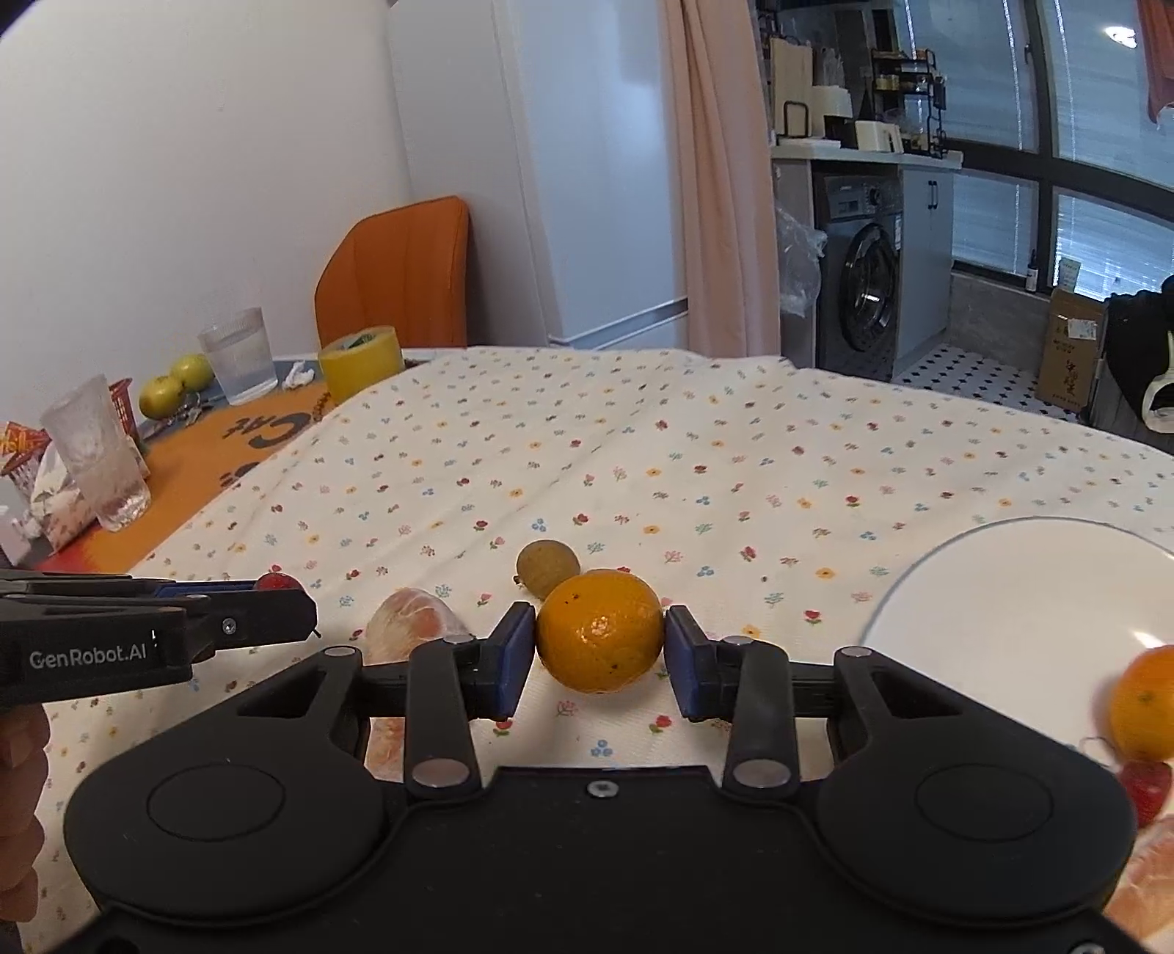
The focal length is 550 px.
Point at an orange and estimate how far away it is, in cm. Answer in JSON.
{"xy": [599, 632], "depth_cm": 12.8}
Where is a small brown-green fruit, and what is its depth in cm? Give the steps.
Position in the image: (547, 567)
Opposite edges: (520, 583), (569, 547)
Apparent size = √((569 - 520)² + (583 - 547)²) = 61 px
Actual size ≈ 2.7 cm
Distance = focal length · actual size / apparent size = 550 · 2.7 / 61 = 24.3 cm
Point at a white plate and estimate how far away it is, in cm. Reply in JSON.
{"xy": [1028, 602], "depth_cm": 16.0}
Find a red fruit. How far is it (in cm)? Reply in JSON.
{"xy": [279, 582], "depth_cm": 17.6}
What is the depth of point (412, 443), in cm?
37.3
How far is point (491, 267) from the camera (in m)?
1.01
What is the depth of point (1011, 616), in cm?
16.0
